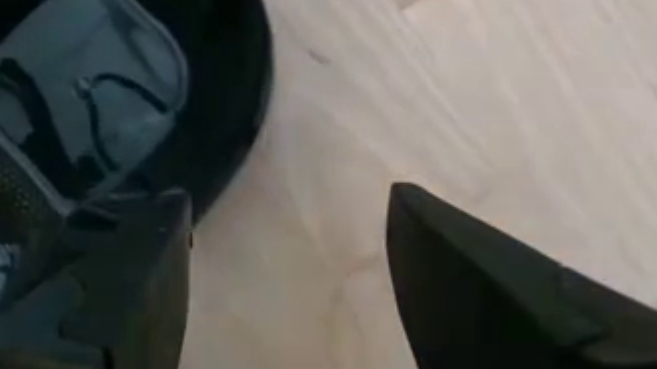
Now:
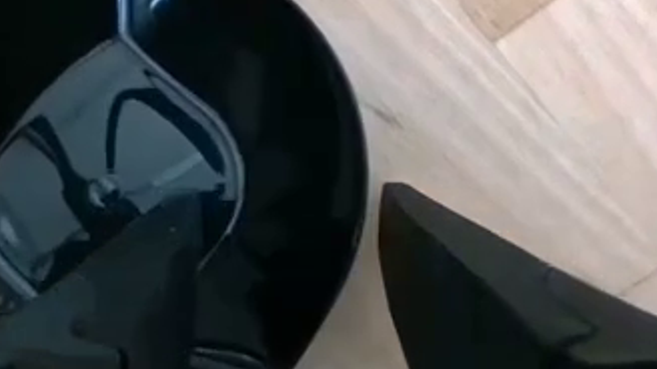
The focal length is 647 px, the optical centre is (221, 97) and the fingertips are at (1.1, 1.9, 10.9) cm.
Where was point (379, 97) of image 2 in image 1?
[312, 41]
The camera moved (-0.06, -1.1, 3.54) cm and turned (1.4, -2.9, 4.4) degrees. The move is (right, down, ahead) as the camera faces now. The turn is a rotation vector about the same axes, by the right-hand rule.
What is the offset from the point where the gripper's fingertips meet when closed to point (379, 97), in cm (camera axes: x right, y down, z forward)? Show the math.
Match in image 1: (312, 41)
Lens distortion: small
Without the rotation = (312, 41) rotated by (-1.4, 2.9, -4.4) degrees = (341, 48)
Shift in y = 48 - 97 = -49 px
Pixels from centre = 48 - 97 = -49 px
Depth = (focal length * move down - pixels from centre * move ahead) / shift = (647 * (-1.1) - (-49) * 3.54) / (-49) = (-711.7 - (-173.46)) / (-49) = -538.24 / (-49) = 11.0 cm
Right of the camera = (x - centre x) * depth / focal length = (379 - 221) * 11.0 / 647 = 2.7 cm
Down from the camera = (y - centre y) * depth / focal length = (97 - 97) * 11.0 / 647 = 0.0 cm
From the fingertips = (right, down, depth) - fingertips = (2.7, 0.0, 11.0) - (1.1, 1.9, 10.9) = (1.6, -1.9, 0.1) cm
If I closed now, would that point be between the fingertips? maybe
